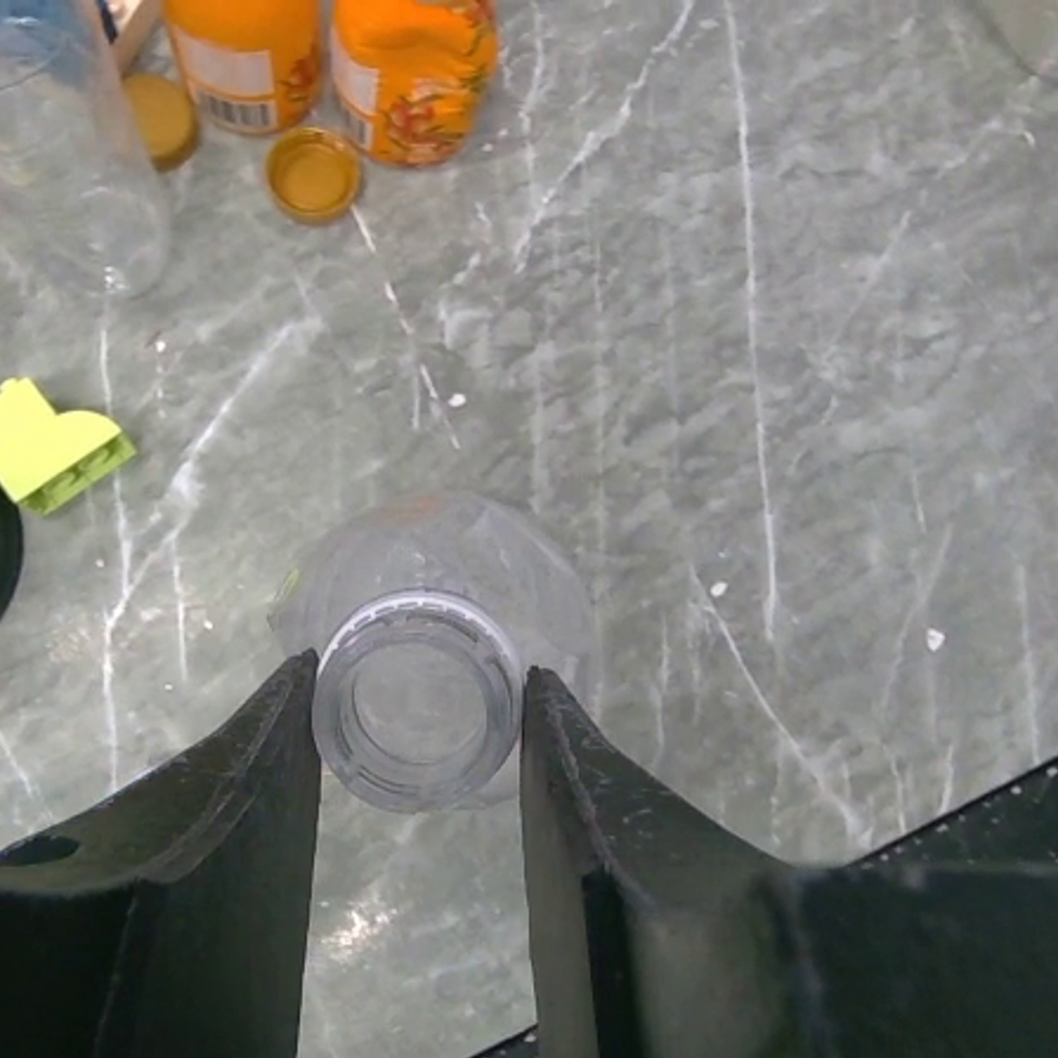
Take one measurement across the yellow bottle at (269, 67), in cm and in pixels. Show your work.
Physical size ≈ 5.6 cm
Edges: (180, 67), (319, 67)
Size in pixels = 319 - 180 = 139 px
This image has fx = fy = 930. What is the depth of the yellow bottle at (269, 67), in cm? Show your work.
Distance = focal length · physical size / size in pixels = 930 · 5.6 / 139 = 37.5 cm
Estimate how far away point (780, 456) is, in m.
0.42
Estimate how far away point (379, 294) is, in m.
0.41
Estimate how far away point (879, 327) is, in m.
0.44
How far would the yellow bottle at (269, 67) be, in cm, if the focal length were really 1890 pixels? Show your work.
Distance = focal length · physical size / size in pixels = 1890 · 5.6 / 139 = 76.1 cm
